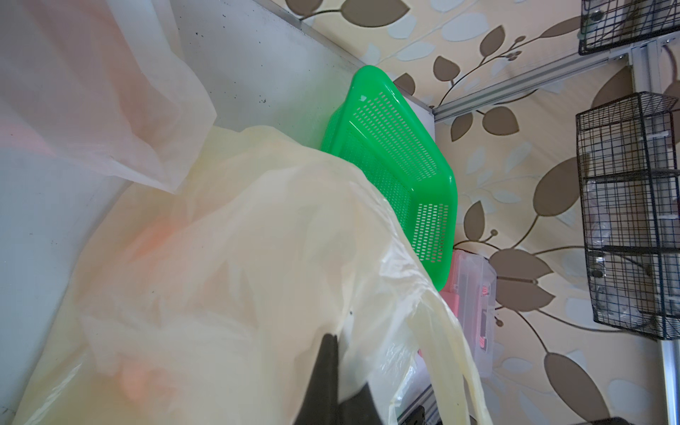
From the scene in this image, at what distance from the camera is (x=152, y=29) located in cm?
14.9

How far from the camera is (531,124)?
2.005 ft

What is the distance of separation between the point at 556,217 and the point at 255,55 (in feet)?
2.366

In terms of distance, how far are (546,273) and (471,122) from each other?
1.418 ft

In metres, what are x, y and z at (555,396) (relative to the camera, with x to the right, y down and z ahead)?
(0.514, 0.411, 0.560)

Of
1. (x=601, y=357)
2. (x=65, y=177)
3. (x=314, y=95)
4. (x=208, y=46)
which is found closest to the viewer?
(x=65, y=177)

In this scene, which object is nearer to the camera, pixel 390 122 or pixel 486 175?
pixel 390 122

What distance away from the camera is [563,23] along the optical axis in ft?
1.471

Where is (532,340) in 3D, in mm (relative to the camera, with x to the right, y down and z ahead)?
(487, 303, 597)

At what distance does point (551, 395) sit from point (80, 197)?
92.4cm

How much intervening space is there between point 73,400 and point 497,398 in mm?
857

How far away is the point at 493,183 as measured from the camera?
2.193 ft

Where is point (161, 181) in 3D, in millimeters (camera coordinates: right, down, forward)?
(-150, -24, 199)

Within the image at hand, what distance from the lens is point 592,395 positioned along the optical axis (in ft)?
1.699

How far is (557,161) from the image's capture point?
573 mm

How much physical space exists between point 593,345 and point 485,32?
666mm

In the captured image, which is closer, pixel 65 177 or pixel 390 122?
pixel 65 177

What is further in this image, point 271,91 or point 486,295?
point 486,295

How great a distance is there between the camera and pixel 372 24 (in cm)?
43.1

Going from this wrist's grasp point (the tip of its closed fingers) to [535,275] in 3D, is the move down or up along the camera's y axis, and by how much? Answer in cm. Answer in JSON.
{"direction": "down", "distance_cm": 10.0}

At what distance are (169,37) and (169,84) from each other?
3.0 cm

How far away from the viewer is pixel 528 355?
23.61 inches

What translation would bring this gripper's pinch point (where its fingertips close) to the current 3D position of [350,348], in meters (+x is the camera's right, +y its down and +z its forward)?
(0.005, 0.003, 0.003)

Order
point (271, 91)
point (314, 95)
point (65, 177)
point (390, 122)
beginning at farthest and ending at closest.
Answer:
point (390, 122), point (314, 95), point (271, 91), point (65, 177)

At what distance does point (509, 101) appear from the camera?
64.8cm

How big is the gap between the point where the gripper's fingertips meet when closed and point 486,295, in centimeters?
61.6

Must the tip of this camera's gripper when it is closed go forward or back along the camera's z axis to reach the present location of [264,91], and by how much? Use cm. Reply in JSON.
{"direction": "forward", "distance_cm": 24.8}
